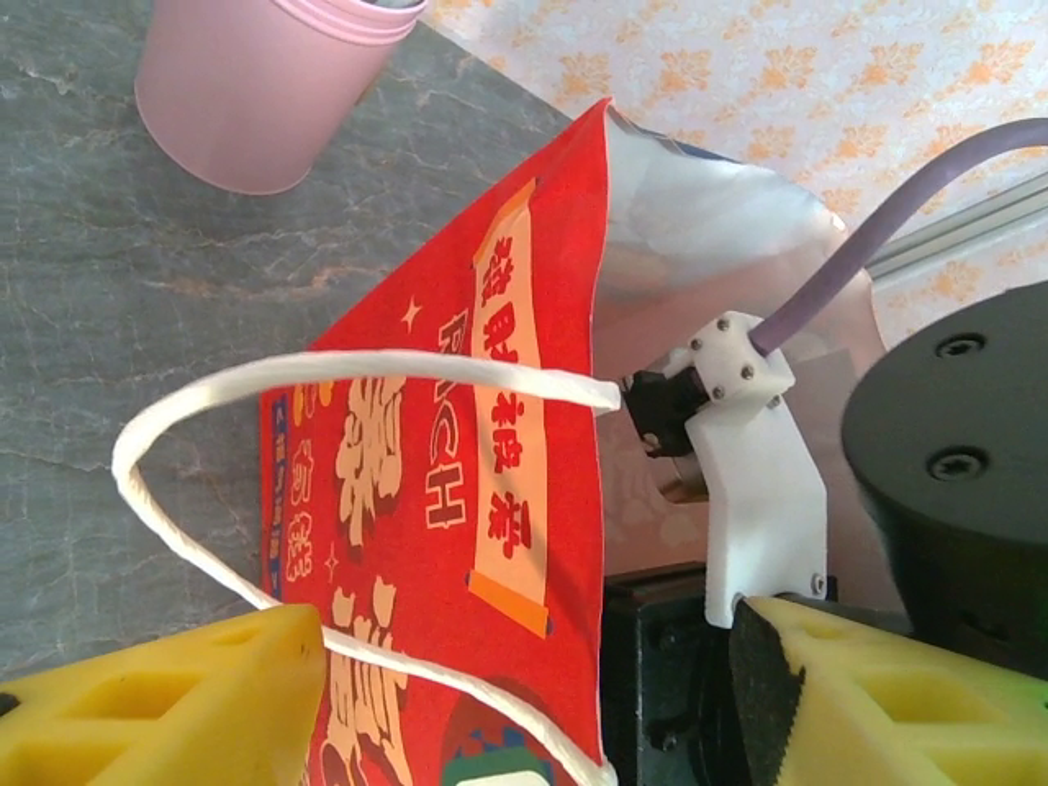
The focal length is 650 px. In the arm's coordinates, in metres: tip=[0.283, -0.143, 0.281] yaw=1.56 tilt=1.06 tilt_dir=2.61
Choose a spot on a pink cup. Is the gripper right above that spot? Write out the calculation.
Pink cup: pixel (246, 85)
Going straight down, the gripper lands at: (132, 659)
Error right in the picture ≈ -0.020 m, after correcting for the viewing angle (in raw pixels, the point is right of the landing spot)
Error up in the picture ≈ 0.260 m
Picture right, in the arm's axes = (cos(yaw), sin(yaw)) = (cos(1.56), sin(1.56)) = (0.011, 1.000)
Picture up, in the arm's axes = (-sin(yaw), cos(yaw)) = (-1.000, 0.011)
Move = error right × picture right + error up × picture up = -0.020 × (0.011, 1.000) + 0.260 × (-1.000, 0.011) = (-0.260, -0.017) m
Goal = tip + move = (0.283, -0.143) + (-0.260, -0.017) = (0.023, -0.160) m
Distance to move = √((-0.260)² + (-0.017)²) = 0.261 m
Lined up (within 0.02 m)? 0.261 ≥ 0.02, so no
